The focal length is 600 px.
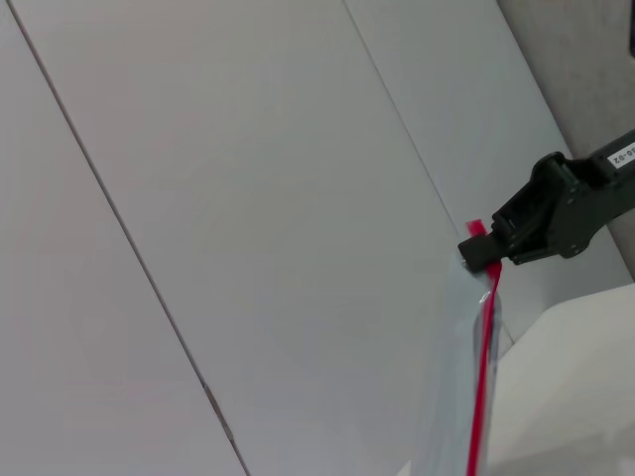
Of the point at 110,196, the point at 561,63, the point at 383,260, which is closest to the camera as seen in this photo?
the point at 110,196

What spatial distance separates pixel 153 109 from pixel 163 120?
0.012 meters

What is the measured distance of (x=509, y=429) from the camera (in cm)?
64.1

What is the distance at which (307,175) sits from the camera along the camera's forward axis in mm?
631

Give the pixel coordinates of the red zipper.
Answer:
(482, 396)

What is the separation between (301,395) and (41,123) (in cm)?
32.7

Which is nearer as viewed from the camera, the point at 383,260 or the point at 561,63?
the point at 383,260

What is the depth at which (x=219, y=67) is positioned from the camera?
582 millimetres

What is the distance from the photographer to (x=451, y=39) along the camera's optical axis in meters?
0.861

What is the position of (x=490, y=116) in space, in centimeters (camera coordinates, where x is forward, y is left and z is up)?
(88.8, -26.2, 18.2)

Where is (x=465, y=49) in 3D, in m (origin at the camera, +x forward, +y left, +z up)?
(0.879, -0.223, 0.277)

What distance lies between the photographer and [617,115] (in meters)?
0.947

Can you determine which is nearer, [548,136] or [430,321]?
[430,321]

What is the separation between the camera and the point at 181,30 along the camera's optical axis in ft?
1.841

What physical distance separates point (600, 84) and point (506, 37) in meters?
0.162

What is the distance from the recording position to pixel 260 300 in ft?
1.854

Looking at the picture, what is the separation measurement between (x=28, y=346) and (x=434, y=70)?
0.615 meters

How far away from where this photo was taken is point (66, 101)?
47.8 centimetres
